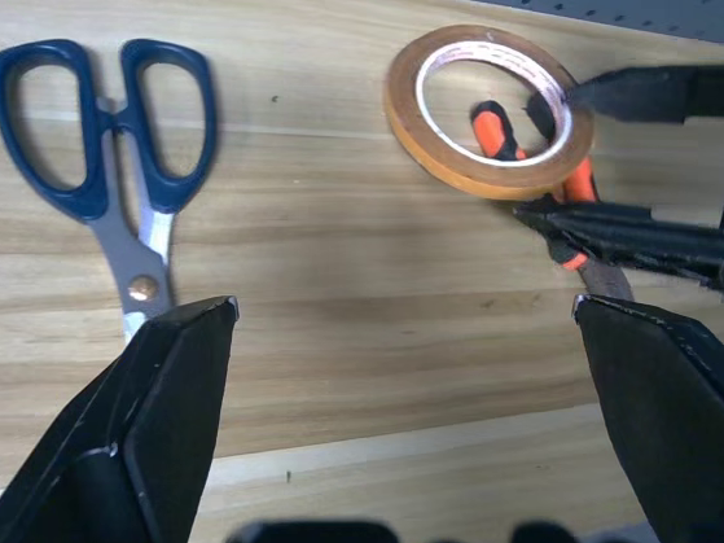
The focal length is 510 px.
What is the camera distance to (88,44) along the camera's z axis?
0.714 feet

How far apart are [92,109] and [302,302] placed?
11.4 centimetres

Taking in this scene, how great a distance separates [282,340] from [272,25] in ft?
0.516

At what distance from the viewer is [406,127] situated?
0.787 feet

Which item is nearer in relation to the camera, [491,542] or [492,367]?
[491,542]

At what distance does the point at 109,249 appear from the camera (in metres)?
0.191

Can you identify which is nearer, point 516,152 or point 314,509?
point 314,509

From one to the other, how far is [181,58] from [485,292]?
17.3 cm

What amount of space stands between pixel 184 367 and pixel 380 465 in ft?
0.481

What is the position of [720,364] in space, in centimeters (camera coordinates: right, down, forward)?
(5.0, 1.3, 6.9)

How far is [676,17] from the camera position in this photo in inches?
13.05

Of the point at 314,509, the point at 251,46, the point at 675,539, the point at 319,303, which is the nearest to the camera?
the point at 675,539

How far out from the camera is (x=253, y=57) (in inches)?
9.54

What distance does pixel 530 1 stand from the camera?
0.308 m

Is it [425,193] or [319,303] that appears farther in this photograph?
[425,193]

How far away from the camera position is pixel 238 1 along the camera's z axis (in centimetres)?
24.9

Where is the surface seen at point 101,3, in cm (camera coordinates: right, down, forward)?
(-11.6, -12.0, 22.5)

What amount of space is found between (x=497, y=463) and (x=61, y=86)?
0.795ft

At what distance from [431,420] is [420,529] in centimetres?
4.2

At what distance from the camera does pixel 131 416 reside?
0.209ft

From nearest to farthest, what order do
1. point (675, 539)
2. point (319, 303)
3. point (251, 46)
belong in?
point (675, 539), point (319, 303), point (251, 46)

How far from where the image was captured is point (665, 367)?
7.6 centimetres

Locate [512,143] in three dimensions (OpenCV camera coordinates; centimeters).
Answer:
(7.5, -6.4, 25.3)
